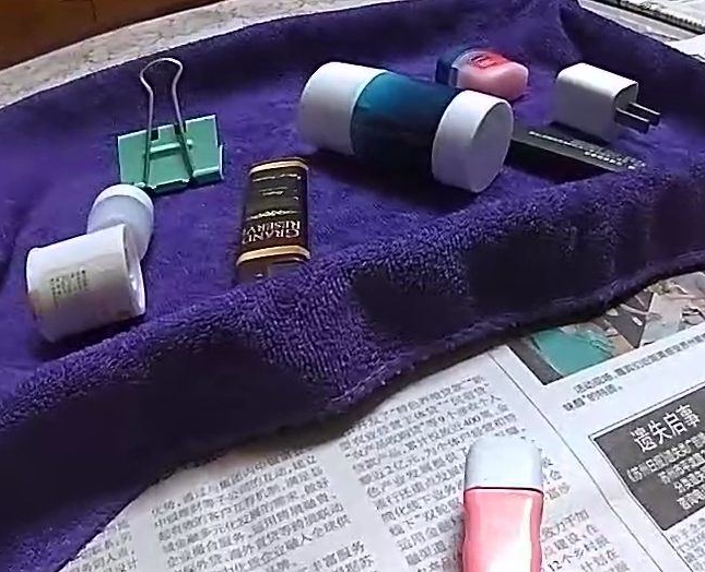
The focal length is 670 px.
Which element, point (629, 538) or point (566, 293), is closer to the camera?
point (629, 538)

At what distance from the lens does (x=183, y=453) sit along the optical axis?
15.7 cm

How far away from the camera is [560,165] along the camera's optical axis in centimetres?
24.6

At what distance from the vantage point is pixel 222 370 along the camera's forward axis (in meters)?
0.150

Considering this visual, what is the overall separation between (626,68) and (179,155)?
219mm

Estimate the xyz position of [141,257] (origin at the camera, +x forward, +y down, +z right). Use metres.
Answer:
(0.218, -0.012, -0.071)

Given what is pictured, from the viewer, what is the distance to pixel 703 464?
0.148m

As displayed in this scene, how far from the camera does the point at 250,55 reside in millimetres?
321

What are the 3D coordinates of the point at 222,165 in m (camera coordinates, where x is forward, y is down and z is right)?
(0.265, -0.049, -0.053)

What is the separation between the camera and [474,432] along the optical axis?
0.161 meters

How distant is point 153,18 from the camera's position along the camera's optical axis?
188.3cm

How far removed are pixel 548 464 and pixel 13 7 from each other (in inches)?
80.47

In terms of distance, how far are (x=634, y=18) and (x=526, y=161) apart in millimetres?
305

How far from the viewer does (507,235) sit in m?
0.172

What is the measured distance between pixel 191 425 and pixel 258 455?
19 mm

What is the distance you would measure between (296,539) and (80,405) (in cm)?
5.7

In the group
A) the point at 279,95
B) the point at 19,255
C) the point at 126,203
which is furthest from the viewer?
the point at 279,95

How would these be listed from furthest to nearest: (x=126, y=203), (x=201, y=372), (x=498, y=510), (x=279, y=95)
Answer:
(x=279, y=95) → (x=126, y=203) → (x=201, y=372) → (x=498, y=510)

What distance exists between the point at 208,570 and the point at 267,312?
0.059m

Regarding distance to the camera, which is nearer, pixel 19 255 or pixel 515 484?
pixel 515 484

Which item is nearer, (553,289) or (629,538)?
(629,538)

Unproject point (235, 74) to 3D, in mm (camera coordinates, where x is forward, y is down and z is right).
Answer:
(321, -106, -61)

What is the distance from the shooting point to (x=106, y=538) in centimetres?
14.6
